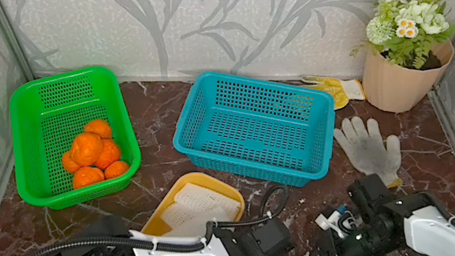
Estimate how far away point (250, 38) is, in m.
1.170
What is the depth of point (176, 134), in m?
0.984
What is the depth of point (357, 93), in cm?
118.3
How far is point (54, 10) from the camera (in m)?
1.091
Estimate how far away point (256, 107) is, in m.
1.132
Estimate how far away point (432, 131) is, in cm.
113.1
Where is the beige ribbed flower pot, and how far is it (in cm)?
(390, 86), 107.5 cm
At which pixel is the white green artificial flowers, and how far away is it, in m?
(411, 31), 0.883 m
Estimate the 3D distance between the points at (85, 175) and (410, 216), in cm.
66.6
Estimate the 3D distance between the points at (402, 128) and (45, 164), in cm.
91.7
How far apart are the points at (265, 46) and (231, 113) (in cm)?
21.4
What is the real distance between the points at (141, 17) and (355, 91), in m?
0.618
